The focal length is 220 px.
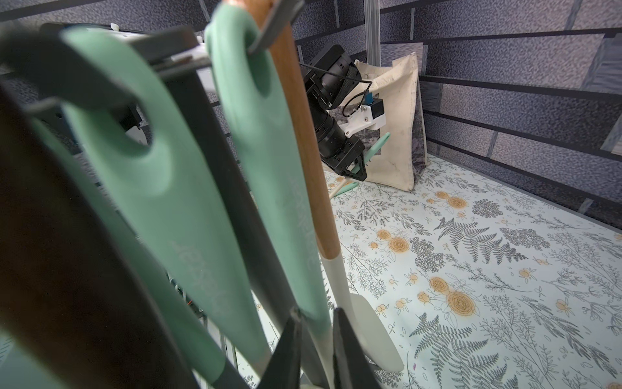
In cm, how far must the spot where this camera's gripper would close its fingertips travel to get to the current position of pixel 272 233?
5.0

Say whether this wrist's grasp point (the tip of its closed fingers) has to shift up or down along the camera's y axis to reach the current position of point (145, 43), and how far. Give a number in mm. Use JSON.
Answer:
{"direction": "up", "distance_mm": 87}

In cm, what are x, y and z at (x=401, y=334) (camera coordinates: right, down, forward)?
(14.4, 21.2, 35.9)

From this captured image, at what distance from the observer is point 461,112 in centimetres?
62.0

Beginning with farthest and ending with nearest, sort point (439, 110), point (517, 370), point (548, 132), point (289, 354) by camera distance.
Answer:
point (439, 110), point (548, 132), point (517, 370), point (289, 354)

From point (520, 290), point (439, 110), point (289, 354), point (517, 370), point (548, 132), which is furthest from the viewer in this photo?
point (439, 110)

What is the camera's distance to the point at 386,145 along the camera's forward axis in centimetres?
60.9

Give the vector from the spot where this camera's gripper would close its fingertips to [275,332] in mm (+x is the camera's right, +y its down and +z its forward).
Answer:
(-72, 182, 304)

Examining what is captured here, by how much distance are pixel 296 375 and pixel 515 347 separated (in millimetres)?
421

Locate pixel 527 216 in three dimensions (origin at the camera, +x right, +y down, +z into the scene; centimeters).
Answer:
(46.6, 4.1, 47.3)

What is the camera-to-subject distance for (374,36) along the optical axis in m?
0.765

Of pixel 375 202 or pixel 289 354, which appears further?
pixel 375 202

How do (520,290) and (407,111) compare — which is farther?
(407,111)

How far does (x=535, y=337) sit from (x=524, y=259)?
13.9cm

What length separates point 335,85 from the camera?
0.323 meters

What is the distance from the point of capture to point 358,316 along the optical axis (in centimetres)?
37.9

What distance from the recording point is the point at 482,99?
560 millimetres

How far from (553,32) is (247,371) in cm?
79.7

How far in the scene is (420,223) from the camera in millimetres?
519

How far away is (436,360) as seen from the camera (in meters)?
0.324

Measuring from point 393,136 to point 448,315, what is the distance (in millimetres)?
403

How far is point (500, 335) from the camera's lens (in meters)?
0.330

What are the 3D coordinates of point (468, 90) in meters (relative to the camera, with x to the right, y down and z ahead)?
(0.414, -0.262, 0.581)

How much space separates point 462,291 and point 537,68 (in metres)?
0.455

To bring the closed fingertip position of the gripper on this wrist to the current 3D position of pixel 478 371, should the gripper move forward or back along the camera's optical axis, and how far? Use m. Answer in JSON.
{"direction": "forward", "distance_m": 0.211}

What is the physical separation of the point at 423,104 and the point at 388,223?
427 millimetres

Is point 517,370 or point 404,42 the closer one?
point 517,370
